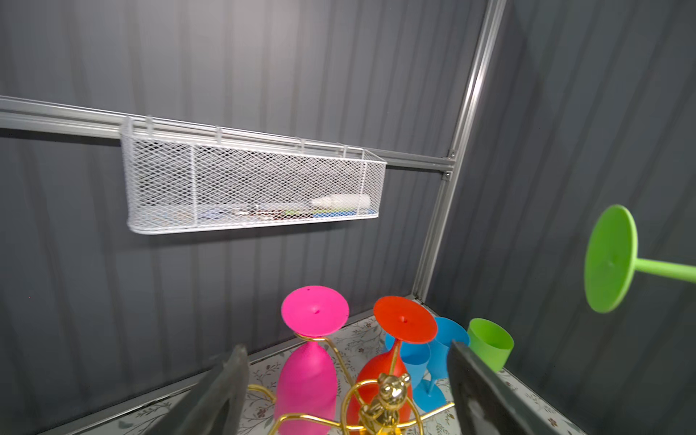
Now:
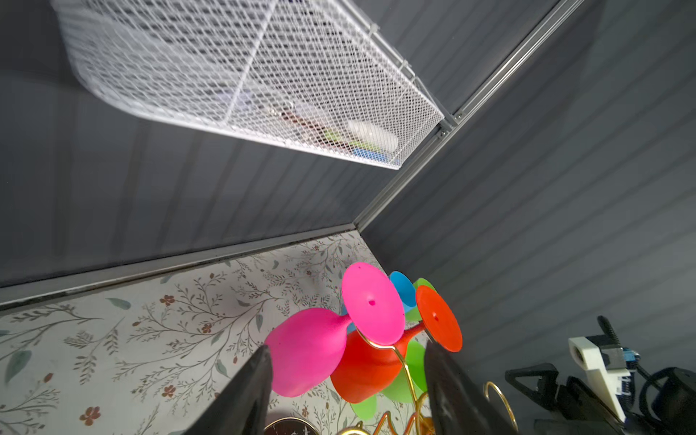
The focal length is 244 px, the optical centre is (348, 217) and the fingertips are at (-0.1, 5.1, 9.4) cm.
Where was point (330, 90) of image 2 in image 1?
[288, 188]
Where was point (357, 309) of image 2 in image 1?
[297, 318]
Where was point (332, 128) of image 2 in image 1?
[295, 209]
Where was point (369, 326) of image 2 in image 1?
[307, 328]
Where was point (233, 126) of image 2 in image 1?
[202, 225]
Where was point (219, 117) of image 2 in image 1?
[192, 224]
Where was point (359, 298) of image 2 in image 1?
[303, 310]
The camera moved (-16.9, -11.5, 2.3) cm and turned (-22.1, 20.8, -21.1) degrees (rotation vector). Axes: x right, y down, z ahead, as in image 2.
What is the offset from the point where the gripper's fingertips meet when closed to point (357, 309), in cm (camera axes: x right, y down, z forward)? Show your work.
Same point in image 1: (297, 318)
Lens distortion: small
With the camera's turn undone = (297, 318) rotated by (22.1, -20.8, 21.1) degrees = (180, 183)
Parallax in x = 180 - 357 = -177 px
Pixels from centre = 180 - 348 = -168 px
Depth = (focal length * move right - pixels from centre * move ahead) / parallax = (244 * (-16.9) - (-168) * 2.3) / (-177) = (-4123.6 - (-386.4)) / (-177) = -3737.2 / (-177) = 21.1 cm
Right of the camera: about 0.8 cm
Down from the camera: about 7.4 cm
From the fingertips = (right, down, depth) - fingertips = (0.8, 7.4, 21.1) - (-0.1, 5.1, 9.4) = (0.9, 2.3, 11.7) cm
If I closed now, would that point be between the fingertips? no
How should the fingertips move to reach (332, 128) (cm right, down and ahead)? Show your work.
Same point in image 1: (295, 209)
Lens distortion: small
With the camera's turn undone = (295, 209) rotated by (22.1, -20.8, 21.1) degrees = (206, 54)
Parallax in x = 206 - 332 = -126 px
Pixels from centre = 206 - 348 = -142 px
Depth = (focal length * move right - pixels from centre * move ahead) / parallax = (244 * (-16.9) - (-142) * 2.3) / (-126) = (-4123.6 - (-326.6)) / (-126) = -3797 / (-126) = 30.1 cm
Right of the camera: about -2.0 cm
Down from the camera: about -10.2 cm
From the fingertips = (right, down, depth) - fingertips = (-2.0, -10.2, 30.1) - (-0.1, 5.1, 9.4) = (-1.9, -15.3, 20.7) cm
If I closed now, would that point be between the fingertips? no
